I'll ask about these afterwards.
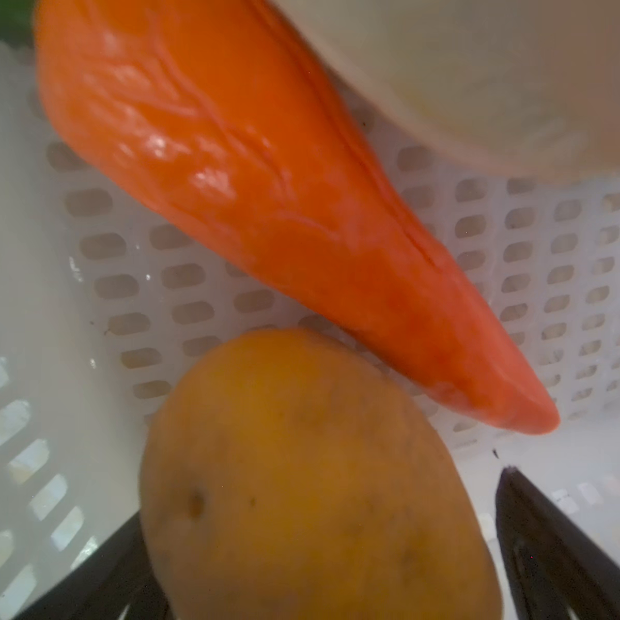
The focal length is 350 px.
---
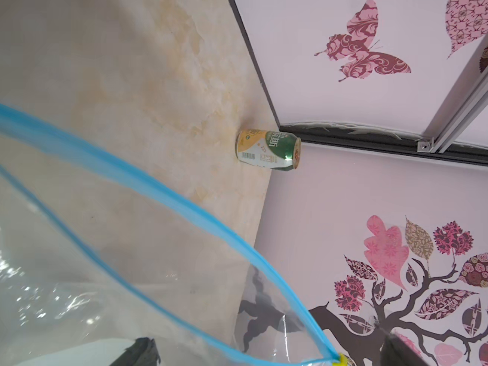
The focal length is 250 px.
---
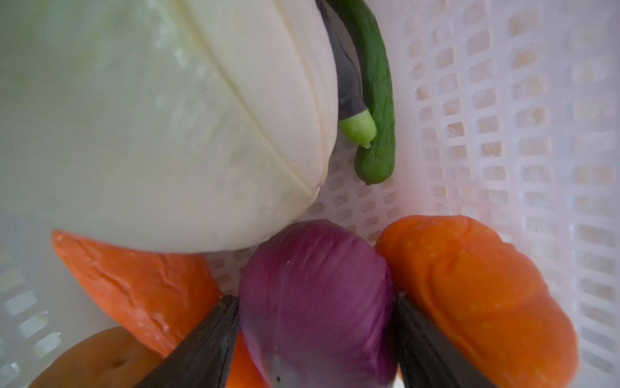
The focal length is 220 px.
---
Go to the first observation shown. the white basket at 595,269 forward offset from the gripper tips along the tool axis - 4.8 cm
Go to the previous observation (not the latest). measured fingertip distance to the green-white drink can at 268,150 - 38.4 cm
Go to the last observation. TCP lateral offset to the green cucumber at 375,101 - 3.5 cm to the right
